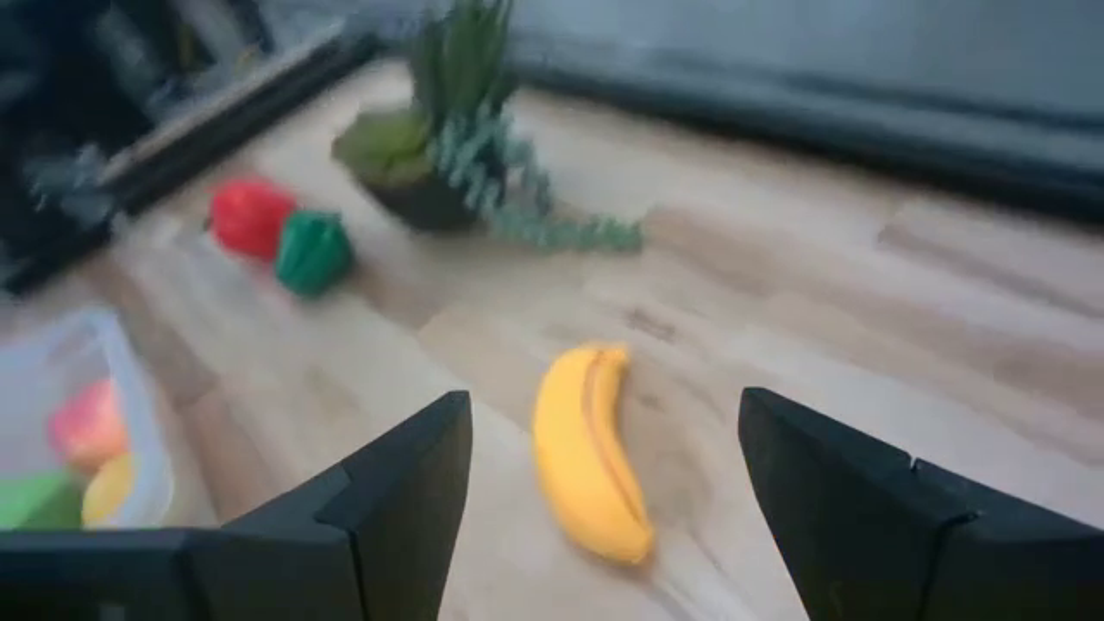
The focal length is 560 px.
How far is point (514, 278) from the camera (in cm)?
32.9
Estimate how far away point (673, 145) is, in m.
0.370
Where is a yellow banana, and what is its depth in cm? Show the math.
Position in the image: (589, 451)
Endpoints: (573, 349), (602, 557)
Apparent span = √((602 - 573)² + (557 - 349)²) = 210 px
Real span ≈ 8.7 cm
Depth = focal length · real span / apparent span = 560 · 8.7 / 210 = 23.2 cm
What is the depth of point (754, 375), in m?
0.248
